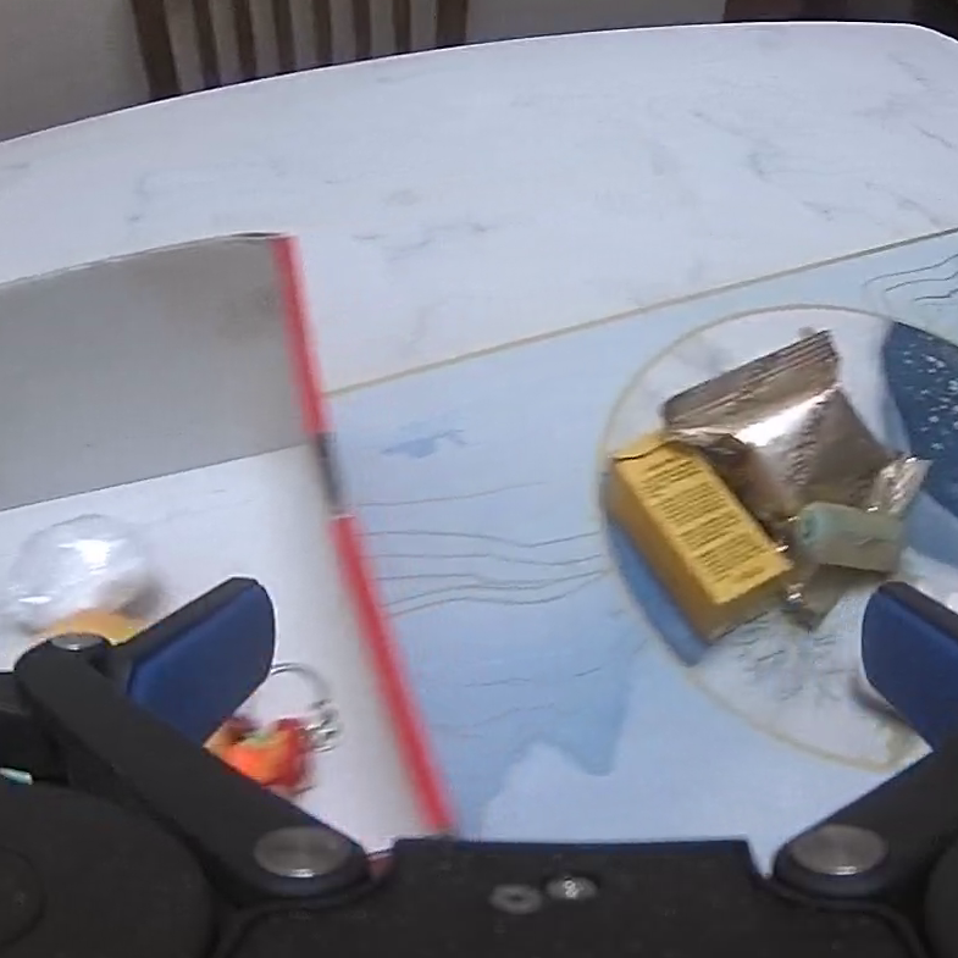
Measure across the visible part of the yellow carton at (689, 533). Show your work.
Physical size ≈ 3.9 cm
Edge pixels: (648, 564), (737, 499)
Apparent size = √((737 − 648)² + (564 − 499)²) = 110 px
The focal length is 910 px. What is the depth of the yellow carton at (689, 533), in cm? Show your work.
Distance = focal length × physical size ÷ apparent size = 910 × 3.9 ÷ 110 = 32.3 cm
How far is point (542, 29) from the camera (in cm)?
135.4
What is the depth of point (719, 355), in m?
0.418
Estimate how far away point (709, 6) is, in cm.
146.1
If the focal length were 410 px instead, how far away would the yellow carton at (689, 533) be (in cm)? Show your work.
Distance = focal length × physical size ÷ apparent size = 410 × 3.9 ÷ 110 = 14.5 cm
